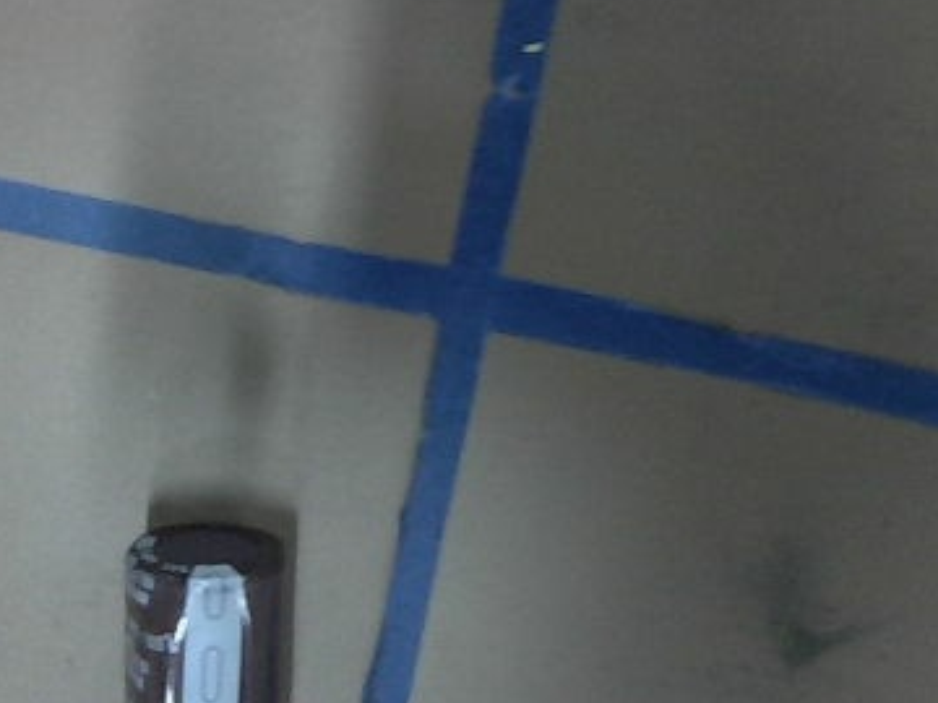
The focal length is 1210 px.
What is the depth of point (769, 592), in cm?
24.0
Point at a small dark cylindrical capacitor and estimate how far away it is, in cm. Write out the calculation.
Pixel: (201, 584)
Edges: (127, 682), (281, 684)
Size in pixels = sqrt((281 - 127)^2 + (684 - 682)^2) = 154 px
Physical size: about 2.8 cm
Distance = focal length * physical size / size in pixels = 1210 * 2.8 / 154 = 22.0 cm
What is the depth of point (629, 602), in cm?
24.1
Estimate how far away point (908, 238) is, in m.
0.23
